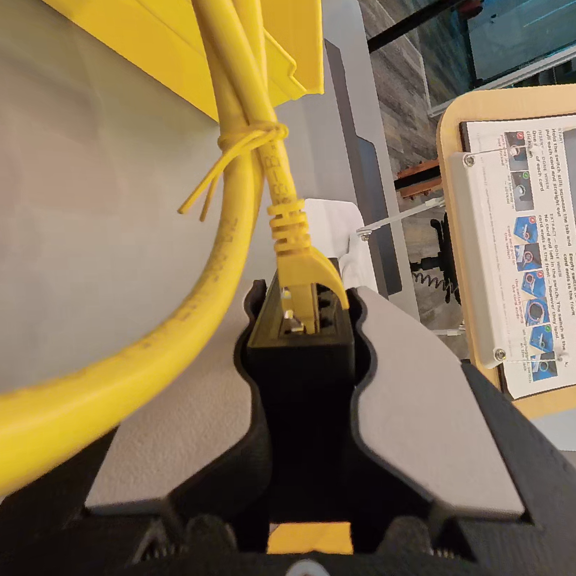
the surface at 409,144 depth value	3249 millimetres
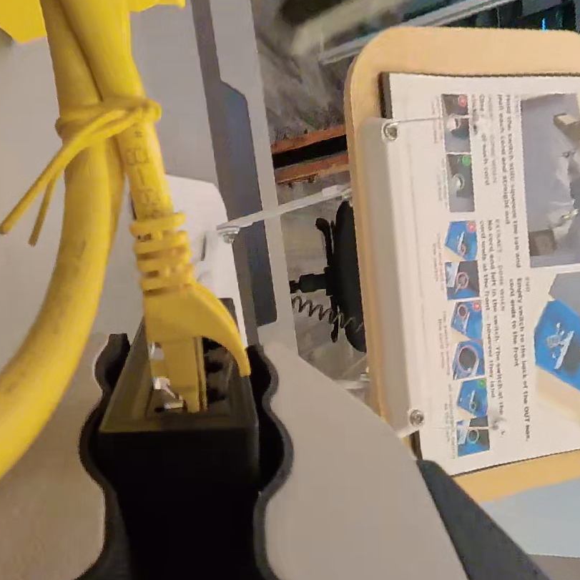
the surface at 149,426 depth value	82 millimetres
